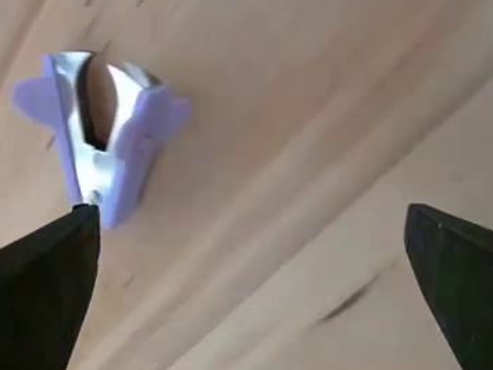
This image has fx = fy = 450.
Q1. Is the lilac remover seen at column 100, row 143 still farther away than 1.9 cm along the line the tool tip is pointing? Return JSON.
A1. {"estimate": true}

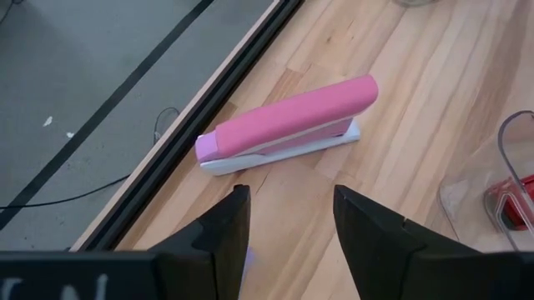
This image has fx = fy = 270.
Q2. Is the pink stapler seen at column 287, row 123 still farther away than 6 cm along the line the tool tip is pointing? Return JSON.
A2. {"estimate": true}

